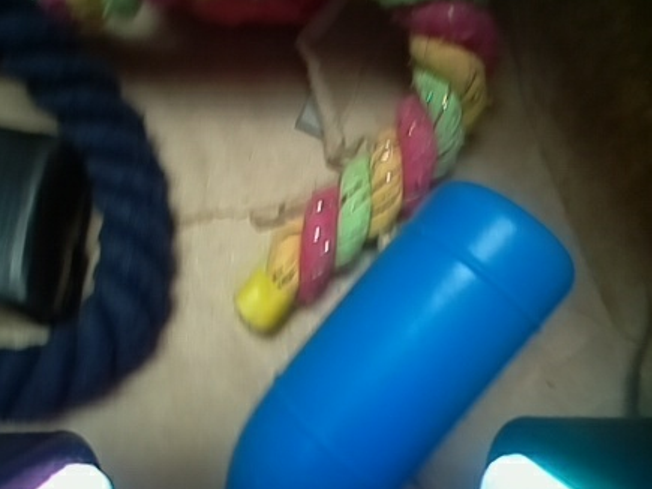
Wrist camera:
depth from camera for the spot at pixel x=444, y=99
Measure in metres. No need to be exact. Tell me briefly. About 0.10 meters.
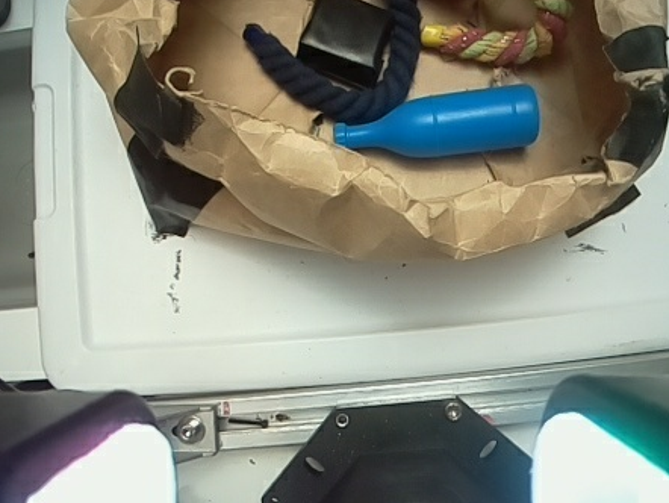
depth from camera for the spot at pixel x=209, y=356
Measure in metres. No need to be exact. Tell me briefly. About 0.29 meters.
